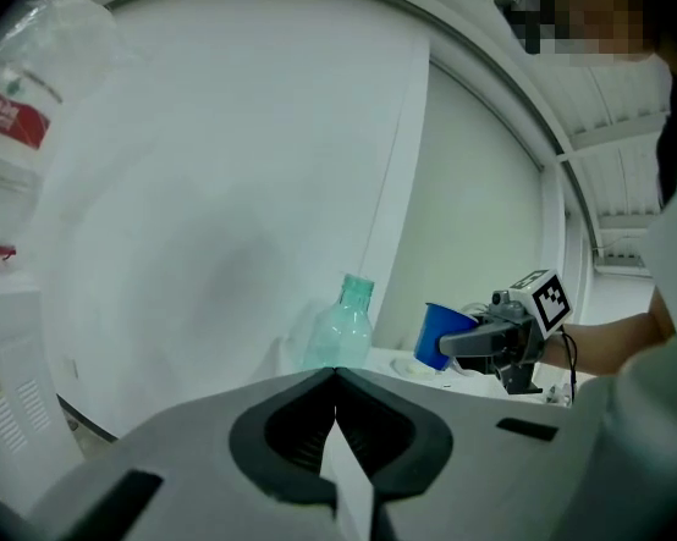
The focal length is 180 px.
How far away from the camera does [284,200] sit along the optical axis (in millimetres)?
448

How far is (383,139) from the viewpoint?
1.660ft

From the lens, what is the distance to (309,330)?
47.6cm

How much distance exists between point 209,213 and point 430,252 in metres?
0.794

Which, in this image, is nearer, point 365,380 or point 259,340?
point 365,380

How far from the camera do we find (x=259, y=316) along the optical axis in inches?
17.49

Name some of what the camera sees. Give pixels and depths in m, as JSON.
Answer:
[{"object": "bottle", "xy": [348, 323], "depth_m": 0.346}]

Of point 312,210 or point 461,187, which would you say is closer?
point 312,210

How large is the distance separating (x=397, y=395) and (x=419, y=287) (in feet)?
2.391

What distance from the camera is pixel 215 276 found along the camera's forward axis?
16.28 inches

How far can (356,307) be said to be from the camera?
0.358m

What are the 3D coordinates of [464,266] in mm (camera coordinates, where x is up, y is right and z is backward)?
(22, 613, -800)

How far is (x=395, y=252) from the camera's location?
0.527 metres

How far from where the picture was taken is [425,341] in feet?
0.689

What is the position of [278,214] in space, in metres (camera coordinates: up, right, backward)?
(0.144, -0.152, -0.446)

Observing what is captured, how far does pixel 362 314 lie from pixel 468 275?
74.7 centimetres

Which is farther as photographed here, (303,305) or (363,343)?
(303,305)

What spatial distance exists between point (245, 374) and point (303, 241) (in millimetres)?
404
